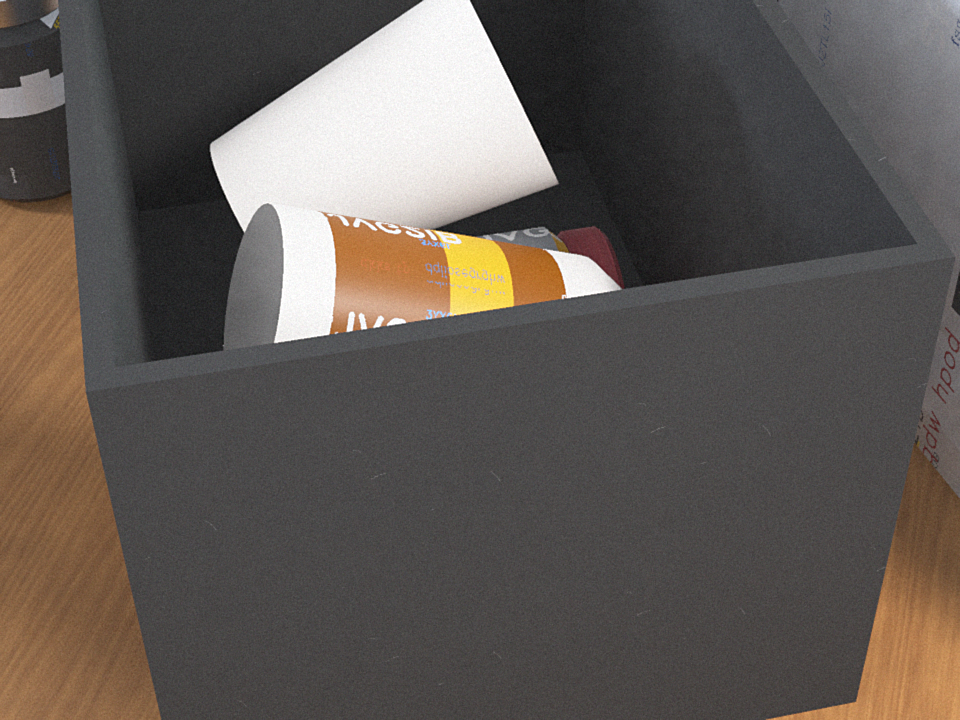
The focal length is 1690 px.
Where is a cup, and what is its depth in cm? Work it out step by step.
Position in the image: (392, 131)
Edge pixels: (236, 216), (509, 83)
Size in pixels = √((509 − 236)² + (216 − 83)²) = 304 px
Real size ≈ 9.5 cm
Distance = focal length × real size ÷ size in pixels = 1690 × 9.5 ÷ 304 = 52.8 cm
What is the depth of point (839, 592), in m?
0.468
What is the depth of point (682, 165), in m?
0.573
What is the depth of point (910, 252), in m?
0.394
